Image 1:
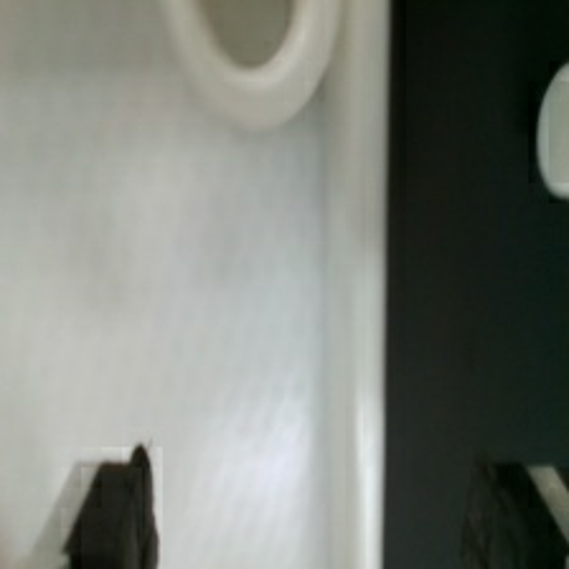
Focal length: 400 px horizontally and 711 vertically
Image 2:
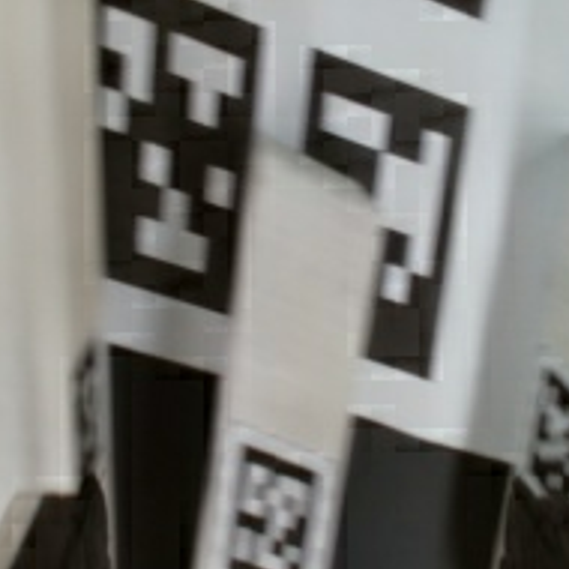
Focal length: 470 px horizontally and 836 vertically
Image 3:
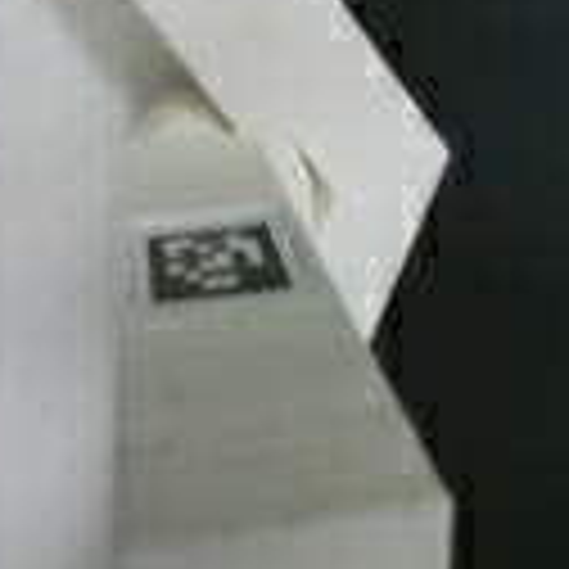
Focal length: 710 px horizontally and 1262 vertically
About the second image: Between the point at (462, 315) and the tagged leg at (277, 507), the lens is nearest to the tagged leg at (277, 507).
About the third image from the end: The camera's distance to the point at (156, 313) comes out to 10.8 cm.
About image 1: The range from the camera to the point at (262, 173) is 10.6 cm.
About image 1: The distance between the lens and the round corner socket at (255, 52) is 10.1 cm.
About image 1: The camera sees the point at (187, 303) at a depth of 10.9 cm.
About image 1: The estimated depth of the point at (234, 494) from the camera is 12.4 cm.
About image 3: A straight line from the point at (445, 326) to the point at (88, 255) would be 10.5 cm long.
